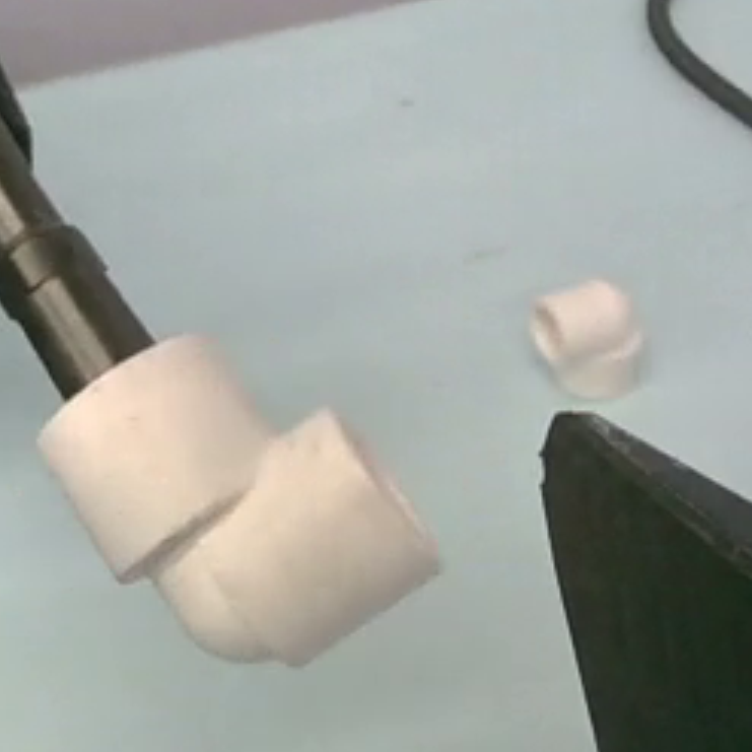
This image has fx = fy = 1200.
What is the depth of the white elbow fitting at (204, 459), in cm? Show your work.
Real size ≈ 5.5 cm
Endpoints: (134, 361), (334, 641)
Size in the image = √((334 − 134)² + (641 − 361)²) = 344 px
Depth = focal length × real size ÷ size in the image = 1200 × 5.5 ÷ 344 = 19.2 cm
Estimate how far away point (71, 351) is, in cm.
20.3
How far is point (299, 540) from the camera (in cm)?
18.7
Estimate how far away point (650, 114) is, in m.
0.695
